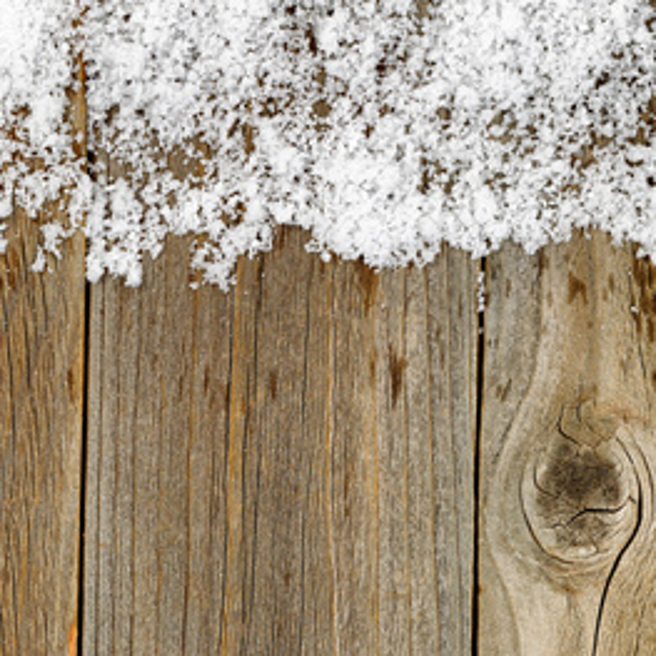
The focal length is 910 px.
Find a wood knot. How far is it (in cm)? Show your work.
Pixel: (584, 487)
Edge pixels: (574, 562), (594, 410)
Size in pixels = √((594 - 574)² + (562 - 410)²) = 153 px
Physical size ≈ 5.4 cm
Distance from the camera = focal length · physical size / size in pixels = 910 · 5.4 / 153 = 32.1 cm
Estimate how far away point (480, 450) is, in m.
0.326
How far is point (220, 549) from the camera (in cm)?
32.7
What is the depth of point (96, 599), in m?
0.328
